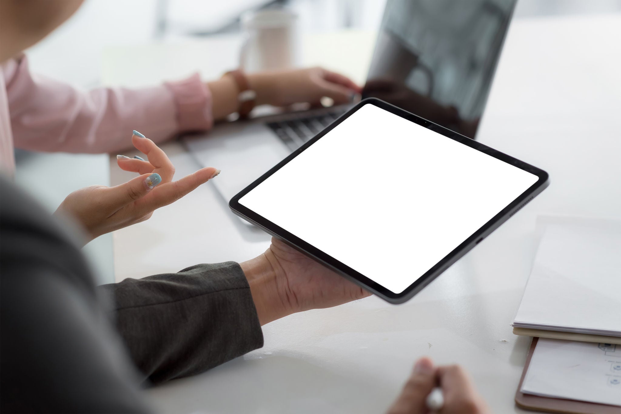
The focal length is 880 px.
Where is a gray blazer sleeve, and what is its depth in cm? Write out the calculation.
Location: (186, 319)
Endpoints: (117, 328), (256, 311)
Apparent size = sqrt((256 - 117)**2 + (328 - 311)**2) = 140 px
True size ~ 12.0 cm
Depth = focal length * true size / apparent size = 880 * 12.0 / 140 = 75.4 cm
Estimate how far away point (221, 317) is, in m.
0.768
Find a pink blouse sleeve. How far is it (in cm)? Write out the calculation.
Location: (99, 112)
Endpoints: (10, 112), (211, 113)
Apparent size = sqrt((211 - 10)**2 + (113 - 112)**2) = 201 px
True size ~ 26.0 cm
Depth = focal length * true size / apparent size = 880 * 26.0 / 201 = 113.8 cm
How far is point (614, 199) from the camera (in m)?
0.968
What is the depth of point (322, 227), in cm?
77.9
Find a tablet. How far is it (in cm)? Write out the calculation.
Location: (388, 197)
Endpoints: (229, 205), (545, 187)
Apparent size = sqrt((545 - 229)**2 + (205 - 187)**2) = 317 px
True size ~ 28.0 cm
Depth = focal length * true size / apparent size = 880 * 28.0 / 317 = 77.7 cm
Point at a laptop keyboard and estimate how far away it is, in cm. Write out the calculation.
Location: (303, 126)
Endpoints: (277, 135), (344, 111)
Apparent size = sqrt((344 - 277)**2 + (135 - 111)**2) = 71 px
True size ~ 9.5 cm
Depth = focal length * true size / apparent size = 880 * 9.5 / 71 = 117.7 cm
